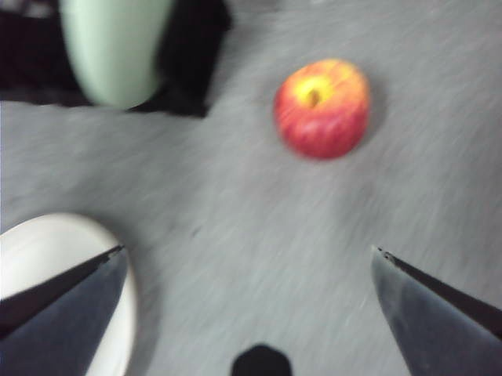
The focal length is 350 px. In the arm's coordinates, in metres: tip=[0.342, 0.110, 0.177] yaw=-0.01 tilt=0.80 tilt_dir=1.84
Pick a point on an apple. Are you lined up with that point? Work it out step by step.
Apple: at (321, 105)
Where the gripper would land if lowered straight down: (311, 296)
Offset right in the image: about 0.023 m
Offset up in the image: about 0.124 m
Image right, in the arm's axes = (cos(yaw), sin(yaw)) = (cos(-0.01), sin(-0.01)) = (1.000, -0.010)
Image up, in the arm's axes = (-sin(yaw), cos(yaw)) = (0.010, 1.000)
Move = offset right * image right + offset up * image up = 0.023 * (1.000, -0.010) + 0.124 * (0.010, 1.000) = (0.024, 0.124) m
Goal = tip + move = (0.342, 0.110) + (0.024, 0.124) = (0.366, 0.234) m
Length of the move = sqrt(0.024^2 + 0.124^2) = 0.126 m
Lined up (within 0.02 m)? 0.126 >= 0.02, so no
